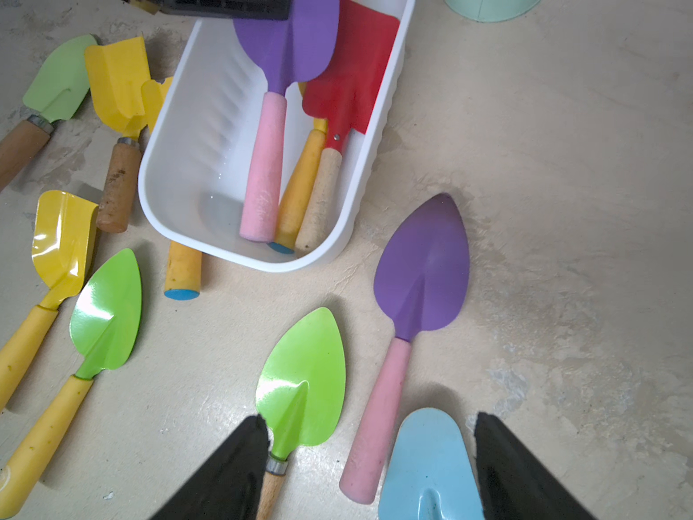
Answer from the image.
For a narrow frame that holds only half the photo, right or left, which half should go in so the yellow shovel at pixel (117, 63) is excluded?
1: right
2: left
1
If the gripper ignored the item closer to the image's top edge, which of the yellow shovel at pixel (117, 63) or the green shovel at pixel (304, 375) would it pick?
1: the yellow shovel
2: the green shovel
2
Sweeping left in the camera image, does the gripper travel toward or away from the yellow shovel at pixel (117, 63)?
1: toward
2: away from
1
When the green shovel at pixel (304, 375) is pulled away from the purple shovel at pixel (423, 270), which side of the green shovel at pixel (304, 375) goes last, left or right?
1: left
2: right
2
If you subtract the horizontal image position of the purple shovel at pixel (423, 270) from that of the green shovel at pixel (304, 375), measured from the left edge, is the result positive?
1: yes
2: no
2
